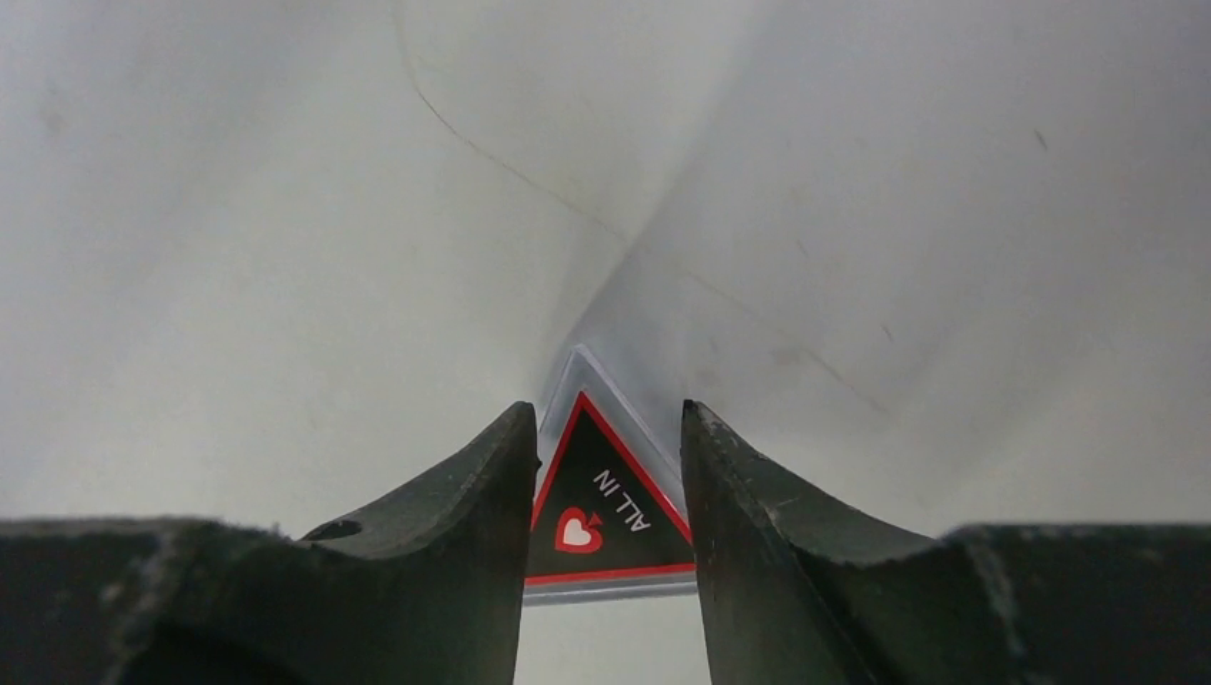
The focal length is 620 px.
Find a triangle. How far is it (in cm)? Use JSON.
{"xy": [607, 524], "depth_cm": 15.2}
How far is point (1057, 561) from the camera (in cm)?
3.3
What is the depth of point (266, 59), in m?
0.157
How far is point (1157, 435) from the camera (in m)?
0.137
